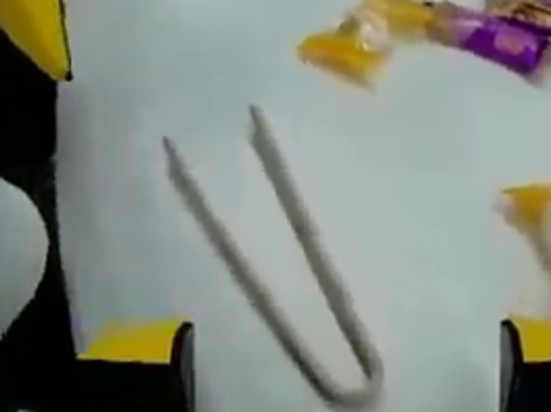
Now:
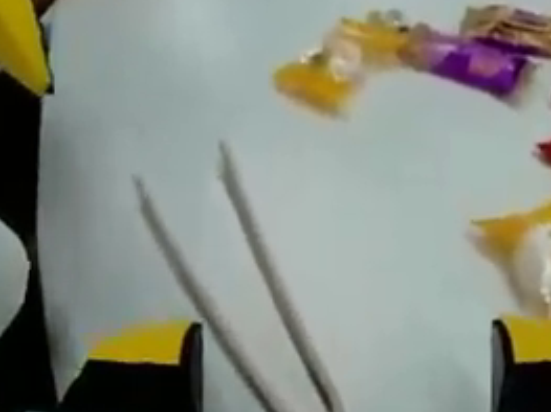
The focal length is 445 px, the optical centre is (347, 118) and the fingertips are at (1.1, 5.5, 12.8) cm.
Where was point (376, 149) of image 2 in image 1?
[405, 118]
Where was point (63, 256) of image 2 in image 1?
[86, 226]
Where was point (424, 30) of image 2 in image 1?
[449, 6]
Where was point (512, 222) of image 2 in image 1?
[539, 192]
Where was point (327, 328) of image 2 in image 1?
[365, 292]
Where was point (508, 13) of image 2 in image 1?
out of view
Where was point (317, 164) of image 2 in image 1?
[348, 131]
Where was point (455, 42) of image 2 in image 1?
[482, 19]
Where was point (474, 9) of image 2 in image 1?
out of view
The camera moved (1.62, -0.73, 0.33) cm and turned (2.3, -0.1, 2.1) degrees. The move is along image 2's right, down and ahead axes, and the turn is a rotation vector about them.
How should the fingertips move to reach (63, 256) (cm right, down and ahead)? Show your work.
Match in image 1: (86, 226)
Lens distortion: too large to triangulate
Estimated depth ≈ 17.4 cm
Right of the camera ≈ -13.6 cm
Down from the camera ≈ 6.6 cm
From the fingertips = (right, down, depth) - fingertips = (-13.6, 6.6, 17.4) - (1.1, 5.5, 12.8) = (-14.7, 1.1, 4.6) cm
Would closing now pinch that exact spot? no
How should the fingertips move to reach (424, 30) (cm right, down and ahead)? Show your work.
Match in image 1: (449, 6)
Lens distortion: too large to triangulate
Estimated depth ≈ 28.4 cm
Right of the camera ≈ 5.0 cm
Down from the camera ≈ -5.8 cm
From the fingertips = (right, down, depth) - fingertips = (5.0, -5.8, 28.4) - (1.1, 5.5, 12.8) = (3.9, -11.3, 15.6) cm
Would closing now pinch that exact spot? no
